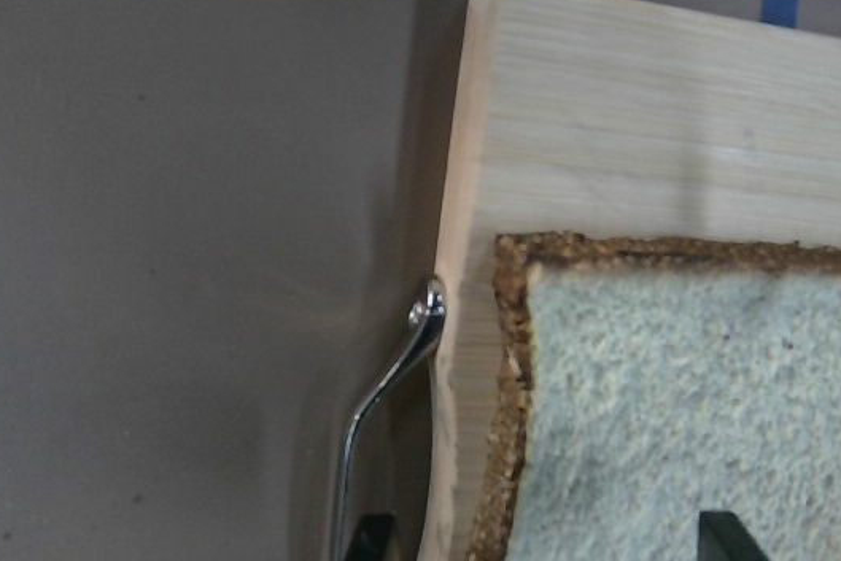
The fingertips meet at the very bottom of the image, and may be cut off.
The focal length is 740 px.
[request] Gripper-to-wooden cutting board near (617, 115) alignment offset, please. Answer in m.
[reply] In the wrist camera view, aligning the jaws with the wooden cutting board near (617, 115) takes a move of 0.014m right and 0.092m up.
[request] In the gripper's frame, what is the left/right and up/down move toward the bread near (684, 377) in m?
[reply] To aim the arm at the bread near (684, 377), jog it 0.029m right and 0.037m up.
